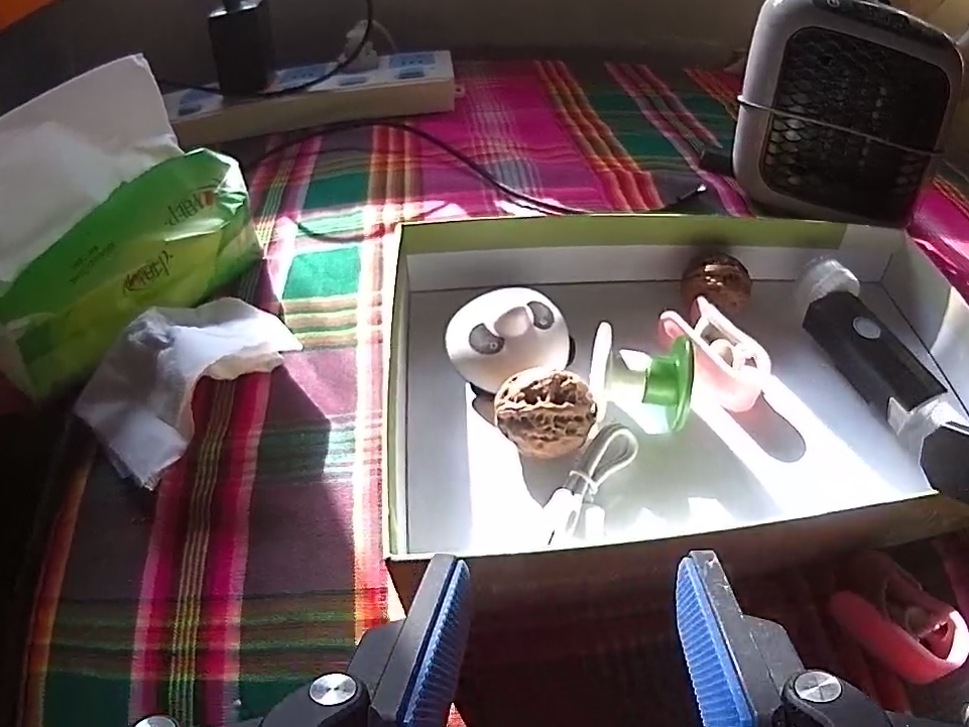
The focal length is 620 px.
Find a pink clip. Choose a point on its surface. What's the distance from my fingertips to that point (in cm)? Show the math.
Where the fingertips would meet: at (568, 572), depth ≈ 13.1 cm
Pink clip: at (731, 364), depth ≈ 22.9 cm
Forward = object depth - fingertip depth = 22.9 - 13.1 = 9.8 cm
Right of the fingertips ≈ 6.1 cm
Down from the fingertips ≈ -5.2 cm
Distance = √(forward² + right² + down²) = √(9.8² + 6.1² + (-5.2)²) = 12.7 cm
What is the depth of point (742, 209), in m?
0.33
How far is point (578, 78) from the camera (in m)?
0.46
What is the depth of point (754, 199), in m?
0.32
